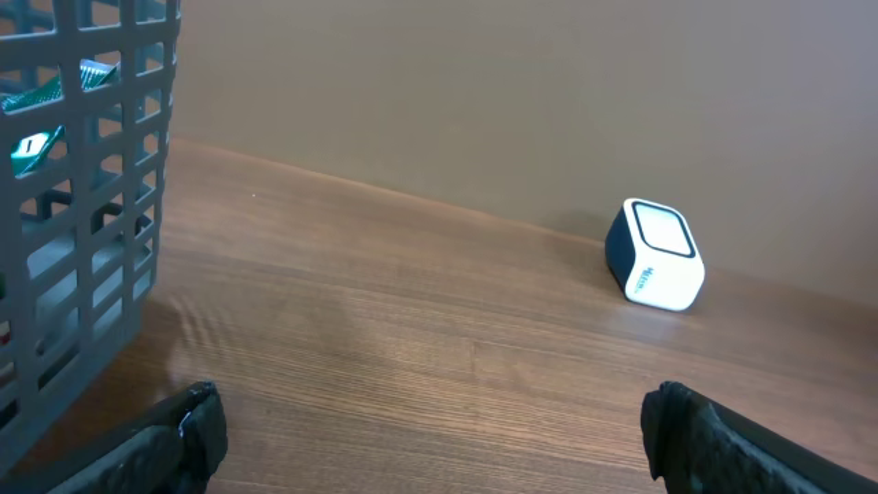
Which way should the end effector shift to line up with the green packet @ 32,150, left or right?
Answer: left
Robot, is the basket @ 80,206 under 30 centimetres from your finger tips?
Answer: Yep
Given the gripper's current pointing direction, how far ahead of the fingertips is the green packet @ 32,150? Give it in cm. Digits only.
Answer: 8.4
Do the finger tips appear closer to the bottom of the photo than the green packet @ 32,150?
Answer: Yep
